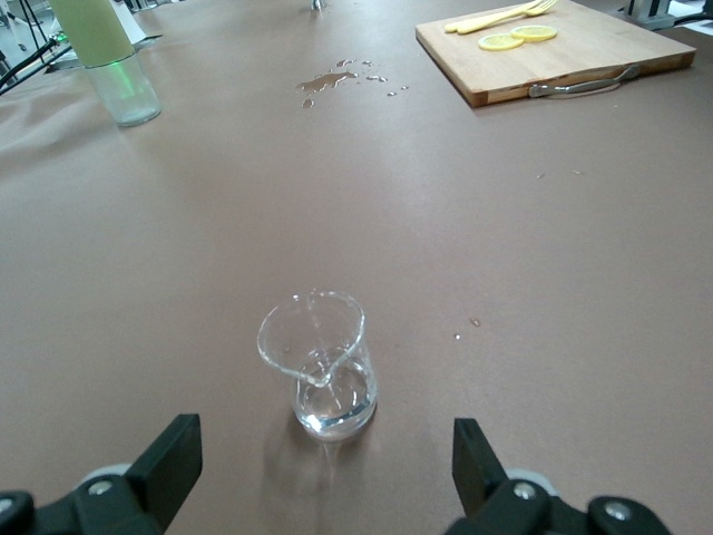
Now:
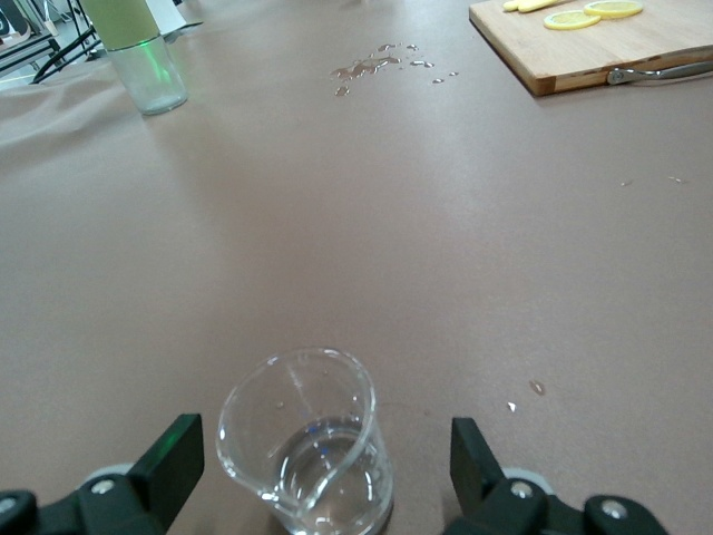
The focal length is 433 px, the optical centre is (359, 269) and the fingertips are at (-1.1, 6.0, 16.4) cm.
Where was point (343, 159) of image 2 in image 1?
[314, 163]
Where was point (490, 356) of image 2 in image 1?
[441, 303]
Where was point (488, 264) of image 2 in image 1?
[438, 240]
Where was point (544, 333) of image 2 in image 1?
[479, 286]
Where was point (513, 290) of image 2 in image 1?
[456, 257]
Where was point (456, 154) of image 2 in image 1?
[409, 156]
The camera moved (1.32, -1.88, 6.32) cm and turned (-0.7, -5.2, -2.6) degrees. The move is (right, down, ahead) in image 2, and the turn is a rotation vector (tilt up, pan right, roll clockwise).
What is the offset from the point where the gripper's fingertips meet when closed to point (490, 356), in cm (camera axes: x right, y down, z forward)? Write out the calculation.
In image 1: (441, 303)
Lens distortion: small
With the camera's turn undone = (441, 303) rotated by (0.7, 5.2, 2.6) degrees = (481, 303)
Shift in y = 303 − 356 = -53 px
Pixels from centre = 303 − 269 = 34 px
Depth = (focal length × move down − pixels from centre × move ahead) / shift = (433 × (-1.88) − 34 × 6.32) / (-53) = (-814.04 − 214.88) / (-53) = -1028.92 / (-53) = 19.4 cm
Right of the camera = (x − centre x) × depth / focal length = (490 − 359) × 19.4 / 433 = 5.9 cm
Down from the camera = (y − centre y) × depth / focal length = (356 − 269) × 19.4 / 433 = 3.9 cm
From the fingertips = (right, down, depth) − fingertips = (5.9, 3.9, 19.4) − (-1.1, 6.0, 16.4) = (7.0, -2.1, 3.0) cm
Is that point where the fingertips would close? no
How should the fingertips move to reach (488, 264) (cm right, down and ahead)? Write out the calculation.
In image 1: (438, 240)
Lens distortion: small
With the camera's turn undone = (438, 240) rotated by (0.7, 5.2, 2.6) degrees = (481, 239)
Shift in y = 239 − 264 = -25 px
Pixels from centre = 239 − 269 = -30 px
Depth = (focal length × move down − pixels from centre × move ahead) / shift = (433 × (-1.88) − (-30) × 6.32) / (-25) = (-814.04 − (-189.6)) / (-25) = -624.44 / (-25) = 25.0 cm
Right of the camera = (x − centre x) × depth / focal length = (488 − 359) × 25.0 / 433 = 7.4 cm
Down from the camera = (y − centre y) × depth / focal length = (264 − 269) × 25.0 / 433 = -0.3 cm
From the fingertips = (right, down, depth) − fingertips = (7.4, -0.3, 25.0) − (-1.1, 6.0, 16.4) = (8.5, -6.3, 8.6) cm
Is that point where the fingertips would close? no
